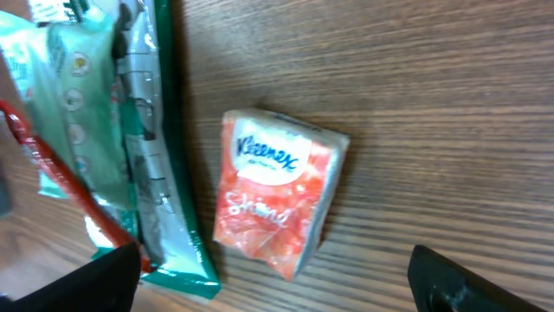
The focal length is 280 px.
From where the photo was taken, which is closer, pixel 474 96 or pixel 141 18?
pixel 474 96

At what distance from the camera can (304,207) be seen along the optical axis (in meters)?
0.119

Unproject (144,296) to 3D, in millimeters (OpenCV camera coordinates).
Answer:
(-128, 139, 274)

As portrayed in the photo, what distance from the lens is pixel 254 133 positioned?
0.391 ft

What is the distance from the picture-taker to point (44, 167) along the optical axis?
15.6 centimetres

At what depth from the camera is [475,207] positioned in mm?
111

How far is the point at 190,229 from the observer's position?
0.179 metres

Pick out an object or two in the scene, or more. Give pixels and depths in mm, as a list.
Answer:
- Kleenex tissue pack (277,201): 124 mm

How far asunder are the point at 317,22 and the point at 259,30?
0.095 feet

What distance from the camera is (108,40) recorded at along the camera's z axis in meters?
0.150

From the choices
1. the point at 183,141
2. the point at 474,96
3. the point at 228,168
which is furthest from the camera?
the point at 183,141

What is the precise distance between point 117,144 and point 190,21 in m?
0.096

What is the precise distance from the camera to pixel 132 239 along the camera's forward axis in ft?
0.660

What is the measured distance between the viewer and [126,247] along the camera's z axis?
3.46 inches

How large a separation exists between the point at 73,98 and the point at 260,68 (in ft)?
0.334

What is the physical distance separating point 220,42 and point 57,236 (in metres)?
0.343

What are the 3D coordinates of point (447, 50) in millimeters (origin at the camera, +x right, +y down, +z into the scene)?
(63, -38, 101)

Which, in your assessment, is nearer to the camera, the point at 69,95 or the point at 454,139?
the point at 454,139
